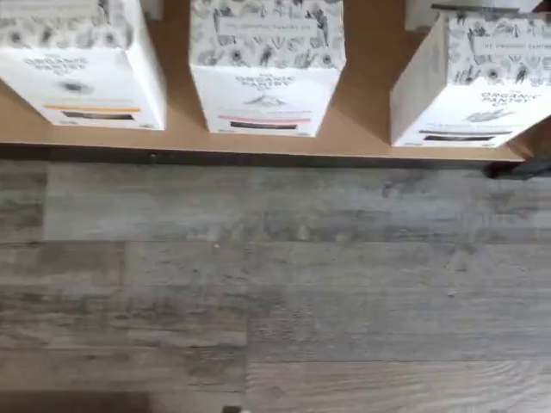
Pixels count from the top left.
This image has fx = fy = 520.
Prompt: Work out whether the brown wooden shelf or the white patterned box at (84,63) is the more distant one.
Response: The brown wooden shelf.

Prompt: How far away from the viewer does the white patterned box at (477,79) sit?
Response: About 16.1 inches.

